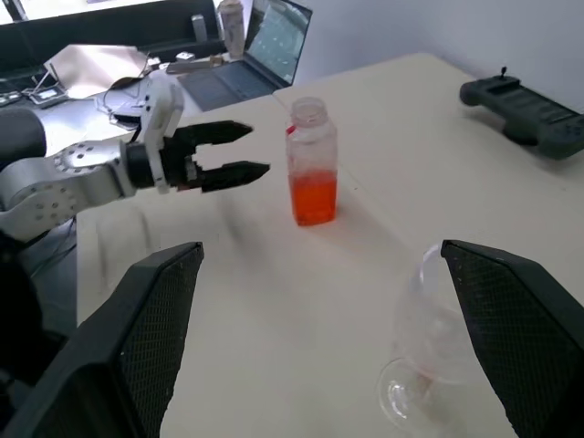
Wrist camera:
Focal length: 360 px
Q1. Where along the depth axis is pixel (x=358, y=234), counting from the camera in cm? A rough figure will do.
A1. Approximately 45 centimeters

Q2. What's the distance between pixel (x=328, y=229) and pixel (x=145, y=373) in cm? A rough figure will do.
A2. Approximately 40 centimeters

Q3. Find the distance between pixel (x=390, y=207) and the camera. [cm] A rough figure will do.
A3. Approximately 48 centimeters

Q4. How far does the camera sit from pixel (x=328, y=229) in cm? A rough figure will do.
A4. Approximately 46 centimeters

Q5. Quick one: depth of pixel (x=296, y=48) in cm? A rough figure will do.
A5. Approximately 101 centimeters

